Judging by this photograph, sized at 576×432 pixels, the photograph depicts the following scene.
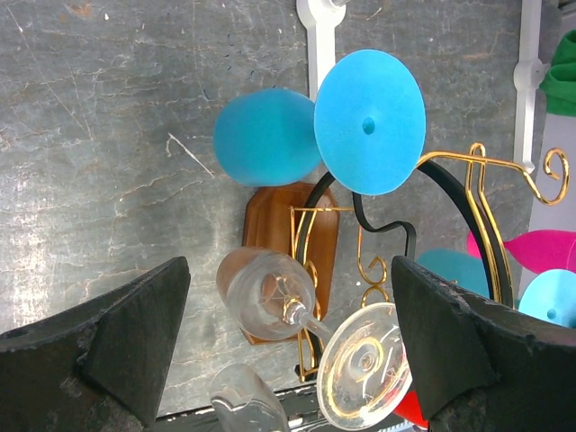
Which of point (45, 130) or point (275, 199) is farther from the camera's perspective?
point (275, 199)

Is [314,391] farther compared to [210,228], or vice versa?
[314,391]

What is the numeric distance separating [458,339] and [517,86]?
29.50 inches

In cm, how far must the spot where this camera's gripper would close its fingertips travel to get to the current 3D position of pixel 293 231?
29.5

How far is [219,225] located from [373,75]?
285mm

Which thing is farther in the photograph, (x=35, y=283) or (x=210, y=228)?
(x=210, y=228)

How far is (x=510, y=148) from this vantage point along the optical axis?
26.95 inches

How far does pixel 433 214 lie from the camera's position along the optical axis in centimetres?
60.0

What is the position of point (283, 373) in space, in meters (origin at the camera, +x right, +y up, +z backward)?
(-0.014, -0.223, -0.492)

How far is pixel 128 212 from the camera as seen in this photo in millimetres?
370

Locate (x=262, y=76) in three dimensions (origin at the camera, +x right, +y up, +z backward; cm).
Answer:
(-3.8, 16.8, -42.2)

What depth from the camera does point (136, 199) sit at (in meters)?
0.372

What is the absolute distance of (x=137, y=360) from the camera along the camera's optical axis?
0.324ft

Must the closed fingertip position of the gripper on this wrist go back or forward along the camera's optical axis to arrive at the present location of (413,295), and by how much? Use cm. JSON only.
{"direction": "back", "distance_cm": 3.0}

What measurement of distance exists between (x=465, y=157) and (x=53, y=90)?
1.190ft

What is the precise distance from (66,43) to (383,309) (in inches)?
14.34

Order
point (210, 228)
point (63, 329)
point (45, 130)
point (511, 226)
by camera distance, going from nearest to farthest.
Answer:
point (63, 329)
point (45, 130)
point (210, 228)
point (511, 226)

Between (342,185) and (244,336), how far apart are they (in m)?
0.243

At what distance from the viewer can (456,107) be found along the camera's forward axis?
0.594 metres

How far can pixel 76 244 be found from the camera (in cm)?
35.1

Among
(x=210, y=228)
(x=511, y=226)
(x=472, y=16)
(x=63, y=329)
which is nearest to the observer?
(x=63, y=329)

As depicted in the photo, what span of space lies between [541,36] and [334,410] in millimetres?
836

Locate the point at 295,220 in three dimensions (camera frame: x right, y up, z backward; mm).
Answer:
(2, -7, -443)

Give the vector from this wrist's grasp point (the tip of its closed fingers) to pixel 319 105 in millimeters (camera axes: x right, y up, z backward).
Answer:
(15, 72, -21)

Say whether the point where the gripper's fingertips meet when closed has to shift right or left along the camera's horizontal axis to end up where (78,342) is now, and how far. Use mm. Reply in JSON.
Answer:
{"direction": "left", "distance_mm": 42}

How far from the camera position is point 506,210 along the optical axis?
2.309 ft

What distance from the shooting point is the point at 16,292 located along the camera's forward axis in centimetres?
33.2
